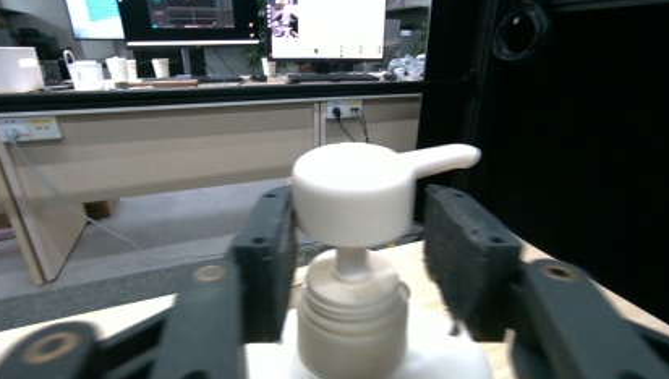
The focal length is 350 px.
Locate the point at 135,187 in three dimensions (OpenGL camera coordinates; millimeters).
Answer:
(-826, 10, -1447)

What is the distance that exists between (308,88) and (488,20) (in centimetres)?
62.7

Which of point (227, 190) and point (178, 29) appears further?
point (227, 190)

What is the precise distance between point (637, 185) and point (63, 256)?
2192 mm

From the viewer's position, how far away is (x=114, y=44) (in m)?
4.237

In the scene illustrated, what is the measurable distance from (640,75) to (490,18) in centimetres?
44.3

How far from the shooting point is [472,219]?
84mm

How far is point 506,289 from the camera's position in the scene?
2.93 inches

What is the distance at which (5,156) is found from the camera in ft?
4.101

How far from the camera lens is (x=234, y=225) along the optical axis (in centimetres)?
198.9

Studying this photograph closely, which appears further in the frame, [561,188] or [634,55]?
[561,188]

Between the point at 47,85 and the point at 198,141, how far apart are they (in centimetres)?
60.9

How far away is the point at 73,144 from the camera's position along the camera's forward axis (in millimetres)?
1313

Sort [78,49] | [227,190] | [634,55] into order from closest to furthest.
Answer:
[634,55], [227,190], [78,49]

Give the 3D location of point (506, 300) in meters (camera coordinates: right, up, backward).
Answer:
(0.037, -0.024, -0.075)

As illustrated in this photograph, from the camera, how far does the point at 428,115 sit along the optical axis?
1303 millimetres

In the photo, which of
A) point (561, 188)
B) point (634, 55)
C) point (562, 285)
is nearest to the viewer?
point (562, 285)

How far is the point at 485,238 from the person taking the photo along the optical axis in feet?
0.248

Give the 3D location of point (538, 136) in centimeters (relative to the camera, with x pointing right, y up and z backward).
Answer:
(67.5, 17.5, -115.9)

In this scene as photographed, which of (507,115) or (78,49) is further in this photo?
(78,49)

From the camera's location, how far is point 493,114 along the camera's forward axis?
1.242 meters

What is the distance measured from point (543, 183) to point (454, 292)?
1288 mm

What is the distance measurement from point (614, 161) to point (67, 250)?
2.189 m
